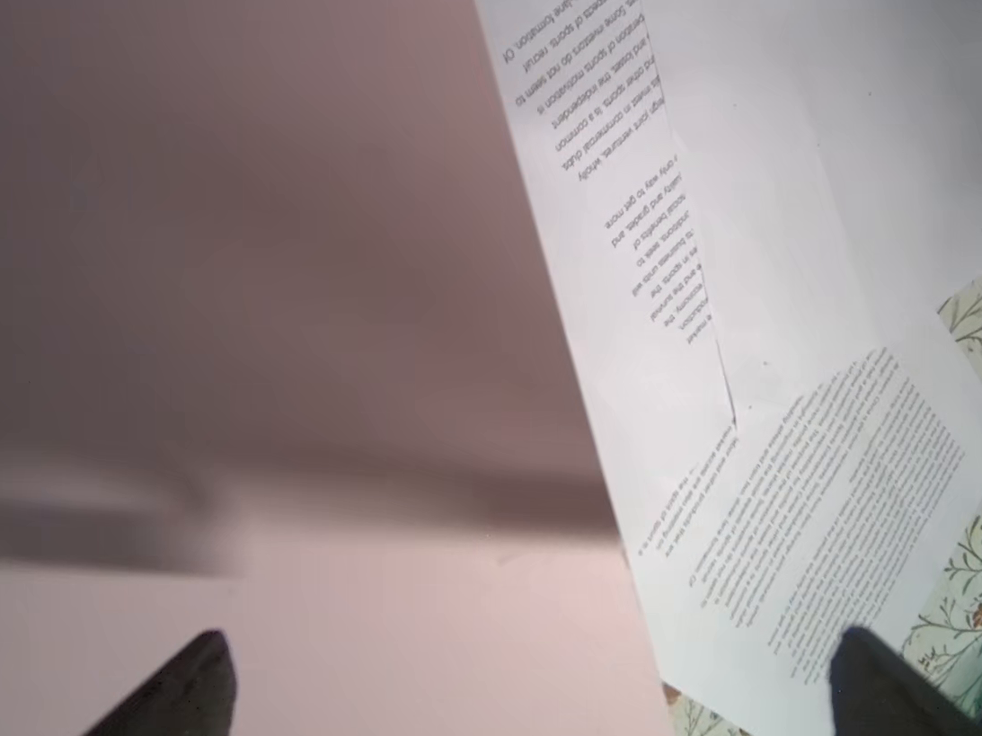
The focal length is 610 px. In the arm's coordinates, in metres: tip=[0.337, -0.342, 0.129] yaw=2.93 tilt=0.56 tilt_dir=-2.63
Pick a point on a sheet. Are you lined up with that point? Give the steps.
Sheet: at (796, 503)
Where the gripper would land: (377, 455)
Gap right in the picture ~ 0.190 m
Gap up in the picture ~ -0.048 m
Picture right, in the arm's axes = (cos(yaw), sin(yaw)) = (cos(2.93), sin(2.93)) = (-0.978, 0.210)
Picture up, in the arm's axes = (-sin(yaw), cos(yaw)) = (-0.210, -0.978)
Move = gap right * picture right + gap up * picture up = 0.190 * (-0.978, 0.210) + (-0.048) * (-0.210, -0.978) = (-0.176, 0.087) m
Goal = tip + move = (0.337, -0.342) + (-0.176, 0.087) = (0.161, -0.255) m
Distance to move = sqrt((-0.176)**2 + 0.087**2) = 0.196 m
Lined up (within 0.02 m)? 0.196 >= 0.02, so no
